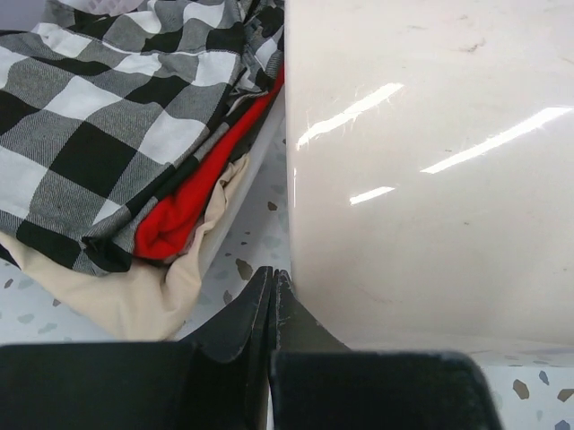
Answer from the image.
- is point (543, 305) further away than 200 mm from cam
Write 1 for yes and 0 for no.
- 0
- From this vantage point, how far off is point (334, 62) (millimetres)? Use a full sentence.
- The camera sees point (334, 62) at a depth of 110 mm.
- Estimate depth: point (406, 118). [millimetres] Use a full sentence.
- The estimated depth of point (406, 118) from the camera is 107 mm.
- Tell me how far it is between point (334, 62) and point (29, 191). [millimetres] Use a full sentence.
- Between point (334, 62) and point (29, 191), the distance is 219 mm.
- Depth to point (547, 416), please. [millimetres] Use a full sentence.
- The camera is separated from point (547, 416) by 298 mm.
- what is distance of point (29, 191) to the camera
[millimetres] Use a full sentence.
- The photo places point (29, 191) at a depth of 224 mm.
- How far does the camera sit from point (528, 240) (millimetres)? Use a full sentence.
- Seen from the camera, point (528, 240) lies at a depth of 108 mm.
